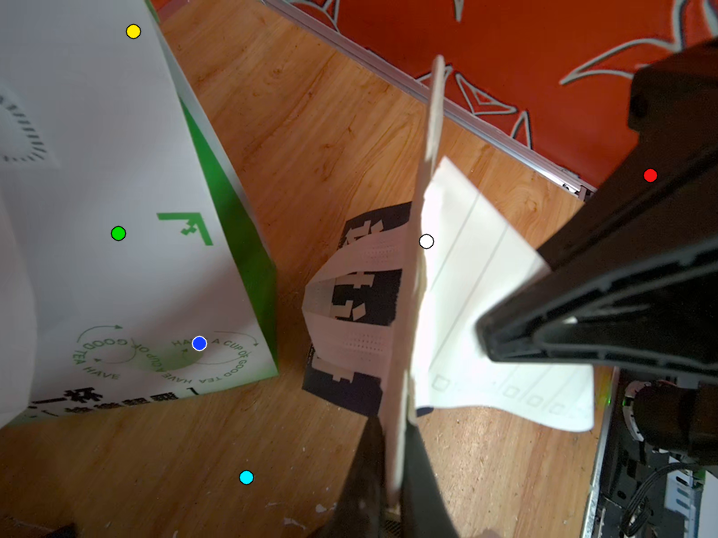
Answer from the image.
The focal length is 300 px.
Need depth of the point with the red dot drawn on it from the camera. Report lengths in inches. 2.5 inches.
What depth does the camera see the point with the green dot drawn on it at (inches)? 5.8 inches.
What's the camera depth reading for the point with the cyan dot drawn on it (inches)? 11.4 inches.
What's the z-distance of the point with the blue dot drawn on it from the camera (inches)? 8.3 inches.
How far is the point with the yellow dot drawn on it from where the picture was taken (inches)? 3.9 inches.
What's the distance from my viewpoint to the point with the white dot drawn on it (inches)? 3.2 inches.
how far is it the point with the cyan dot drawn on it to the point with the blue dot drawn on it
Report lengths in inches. 6.0 inches.
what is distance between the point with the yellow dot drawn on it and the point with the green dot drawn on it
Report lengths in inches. 3.2 inches.
